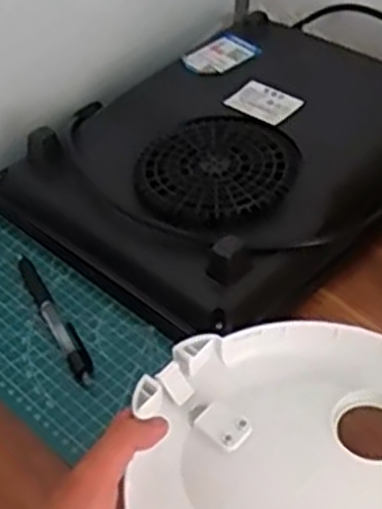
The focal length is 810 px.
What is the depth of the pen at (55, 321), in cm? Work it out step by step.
Edge pixels: (21, 256), (90, 382)
Real size parallel to the image plane ≈ 10.6 cm
Size in the image = sqrt((90 - 21)^2 + (382 - 256)^2) = 144 px
Depth = focal length * real size / size in the image = 810 * 10.6 / 144 = 59.6 cm
